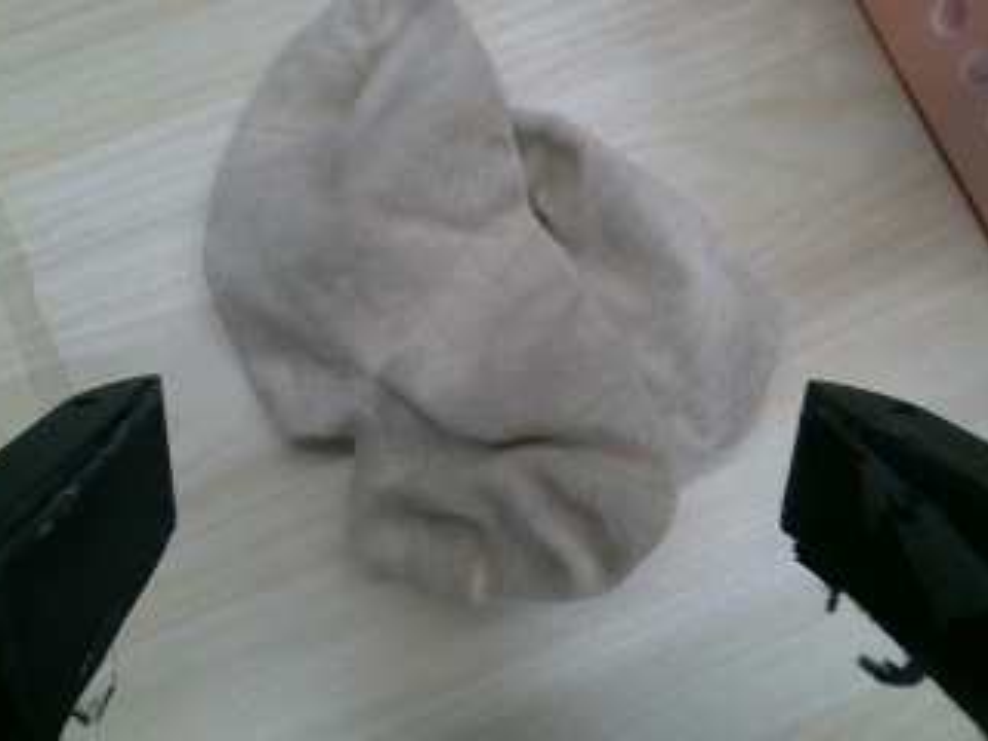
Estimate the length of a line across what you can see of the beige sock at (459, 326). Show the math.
Actual span ≈ 15.4 cm
Opposite edges: (233, 132), (674, 510)
Span in the image = √((674 − 233)² + (510 − 132)²) = 581 px
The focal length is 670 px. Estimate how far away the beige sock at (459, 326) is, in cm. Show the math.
Distance from the camera = focal length × actual span / span in the image = 670 × 15.4 / 581 = 17.8 cm
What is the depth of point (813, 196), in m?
0.184
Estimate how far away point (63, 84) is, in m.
0.185
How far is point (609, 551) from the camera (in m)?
0.163
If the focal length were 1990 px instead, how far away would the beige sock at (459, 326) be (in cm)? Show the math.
Distance from the camera = focal length × actual span / span in the image = 1990 × 15.4 / 581 = 52.7 cm
